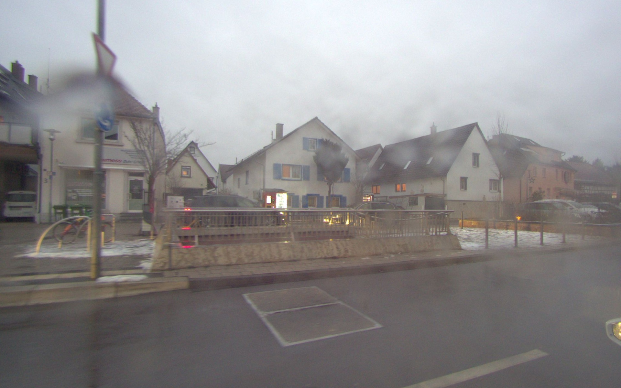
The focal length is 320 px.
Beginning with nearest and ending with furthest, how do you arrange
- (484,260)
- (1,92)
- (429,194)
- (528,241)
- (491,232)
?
(484,260) < (528,241) < (491,232) < (1,92) < (429,194)

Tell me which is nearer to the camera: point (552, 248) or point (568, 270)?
point (568, 270)

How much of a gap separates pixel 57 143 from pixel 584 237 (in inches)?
1022

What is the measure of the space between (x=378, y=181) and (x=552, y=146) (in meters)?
28.8

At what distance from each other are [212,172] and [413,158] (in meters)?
31.9

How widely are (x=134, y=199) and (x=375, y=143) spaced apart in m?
32.7

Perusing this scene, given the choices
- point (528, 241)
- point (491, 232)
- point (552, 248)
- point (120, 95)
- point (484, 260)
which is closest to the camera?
point (120, 95)

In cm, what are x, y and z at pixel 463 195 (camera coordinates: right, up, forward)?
(1514, 13, 3192)

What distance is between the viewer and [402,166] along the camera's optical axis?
37377 millimetres

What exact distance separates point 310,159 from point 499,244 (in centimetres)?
1729

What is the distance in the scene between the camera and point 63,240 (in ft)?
31.2

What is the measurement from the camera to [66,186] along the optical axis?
18455 millimetres

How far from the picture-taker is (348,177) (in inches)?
1058

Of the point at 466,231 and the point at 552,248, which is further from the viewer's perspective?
the point at 466,231

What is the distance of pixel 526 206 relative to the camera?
54.2 feet

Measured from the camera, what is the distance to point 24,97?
56.1 ft

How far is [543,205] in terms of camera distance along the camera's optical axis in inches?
629

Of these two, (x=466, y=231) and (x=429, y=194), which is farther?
(x=429, y=194)

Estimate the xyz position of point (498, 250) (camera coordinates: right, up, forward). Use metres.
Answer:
(5.04, -1.40, 8.66)

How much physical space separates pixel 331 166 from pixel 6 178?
2134 cm

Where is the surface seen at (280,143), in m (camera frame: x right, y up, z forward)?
(-2.49, 3.96, 24.67)

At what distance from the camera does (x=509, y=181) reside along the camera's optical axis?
4144cm

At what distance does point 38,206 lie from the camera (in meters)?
17.7
